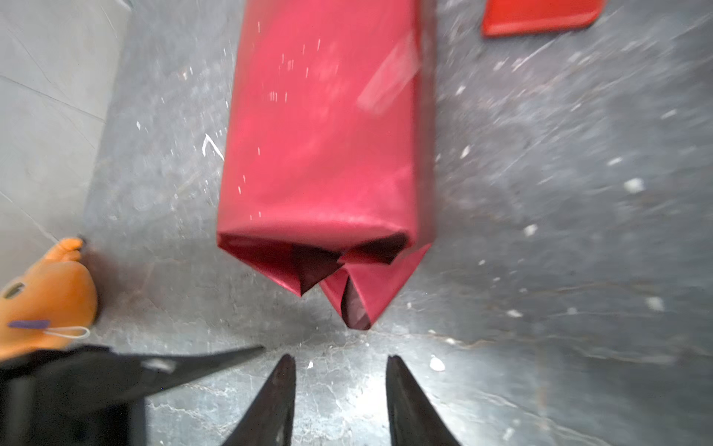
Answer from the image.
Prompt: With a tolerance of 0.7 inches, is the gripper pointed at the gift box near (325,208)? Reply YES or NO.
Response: NO

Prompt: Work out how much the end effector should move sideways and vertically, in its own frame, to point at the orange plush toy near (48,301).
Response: left by 14.6 inches, then down by 5.4 inches

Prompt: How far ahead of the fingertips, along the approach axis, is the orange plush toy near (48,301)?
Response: ~7.2 inches

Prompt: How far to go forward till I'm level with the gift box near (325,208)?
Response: ~1.9 inches

